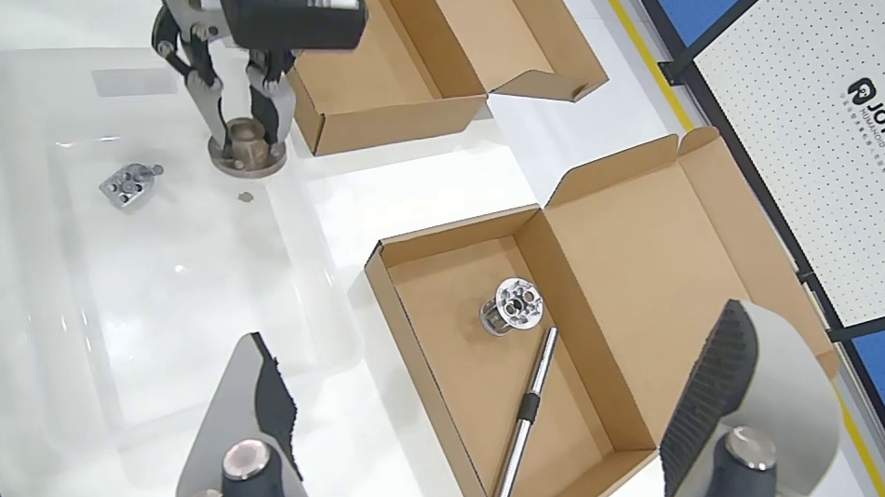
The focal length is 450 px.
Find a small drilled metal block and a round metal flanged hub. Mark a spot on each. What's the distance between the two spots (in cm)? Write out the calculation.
Small drilled metal block: at (127, 183), depth ≈ 37.7 cm
Round metal flanged hub: at (246, 154), depth ≈ 34.9 cm
Offset in the image plane ≈ 12.4 cm
Depth offset = 37.7 − 34.9 = 2.8 cm
Total distance = √(offset in the image plane² + depth offset²) = √(12.4² + 2.8²) = 12.7 cm
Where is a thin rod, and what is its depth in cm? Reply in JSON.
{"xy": [527, 411], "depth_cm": 47.6}
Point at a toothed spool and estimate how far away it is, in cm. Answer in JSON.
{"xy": [512, 305], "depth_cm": 47.0}
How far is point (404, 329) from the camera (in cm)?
42.5
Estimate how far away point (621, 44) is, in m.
1.711
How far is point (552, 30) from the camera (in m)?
0.662
